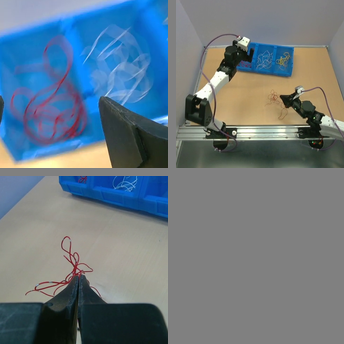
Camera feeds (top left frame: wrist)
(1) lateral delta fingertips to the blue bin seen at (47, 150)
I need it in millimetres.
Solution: left 13
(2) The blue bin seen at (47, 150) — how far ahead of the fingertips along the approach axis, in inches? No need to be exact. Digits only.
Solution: 1
